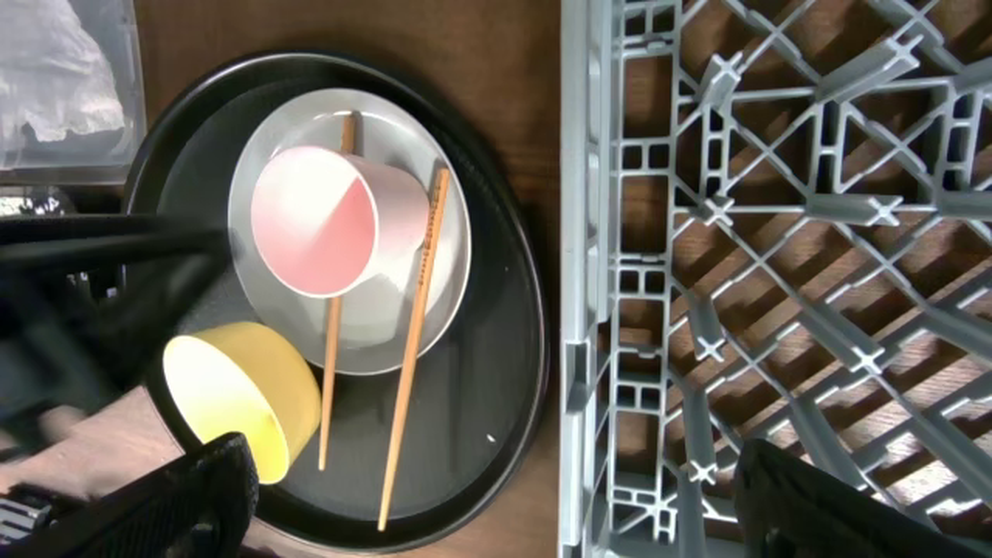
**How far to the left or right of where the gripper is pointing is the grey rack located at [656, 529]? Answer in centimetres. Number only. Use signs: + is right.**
10

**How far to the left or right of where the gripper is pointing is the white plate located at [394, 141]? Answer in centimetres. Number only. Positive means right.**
-6

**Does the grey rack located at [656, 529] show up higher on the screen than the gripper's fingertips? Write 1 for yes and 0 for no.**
0

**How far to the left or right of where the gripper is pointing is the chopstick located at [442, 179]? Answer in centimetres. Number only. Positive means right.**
-3

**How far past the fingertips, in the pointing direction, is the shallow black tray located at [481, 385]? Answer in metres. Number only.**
0.21

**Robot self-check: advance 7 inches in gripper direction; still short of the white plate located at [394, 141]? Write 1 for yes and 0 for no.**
1

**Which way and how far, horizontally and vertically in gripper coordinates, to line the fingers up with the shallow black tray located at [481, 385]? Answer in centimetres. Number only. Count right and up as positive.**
[-1, -13]

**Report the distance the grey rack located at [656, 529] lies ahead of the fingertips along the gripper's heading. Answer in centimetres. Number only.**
14

